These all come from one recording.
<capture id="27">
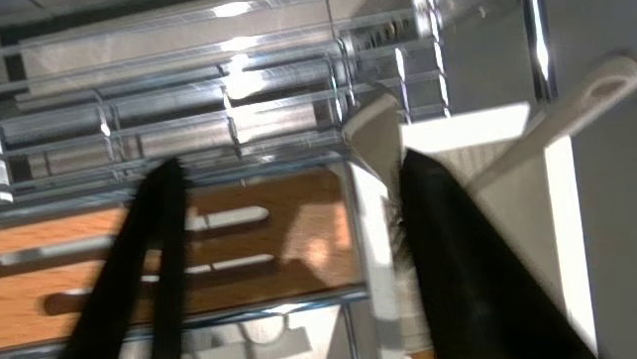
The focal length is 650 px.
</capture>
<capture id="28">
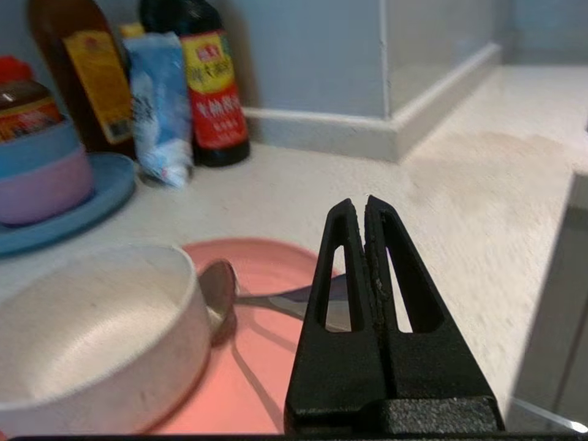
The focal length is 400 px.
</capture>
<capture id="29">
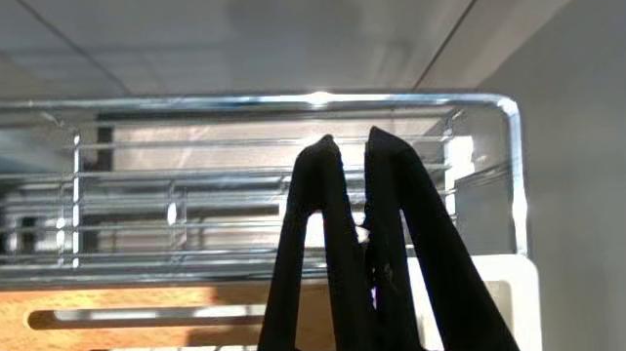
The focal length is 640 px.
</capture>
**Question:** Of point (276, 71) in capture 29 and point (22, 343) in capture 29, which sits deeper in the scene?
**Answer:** Point (276, 71) in capture 29 is more distant.

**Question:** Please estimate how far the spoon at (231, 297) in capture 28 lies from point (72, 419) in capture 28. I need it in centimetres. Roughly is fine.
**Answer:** Roughly 11cm in a straight line.

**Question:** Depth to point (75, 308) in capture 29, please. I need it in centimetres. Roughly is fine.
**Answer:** Somewhere near 28cm.

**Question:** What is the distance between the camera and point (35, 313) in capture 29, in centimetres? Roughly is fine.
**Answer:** 28cm from the camera.

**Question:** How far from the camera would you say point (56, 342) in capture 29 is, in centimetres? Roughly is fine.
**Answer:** Point (56, 342) in capture 29 sits about 28cm away.

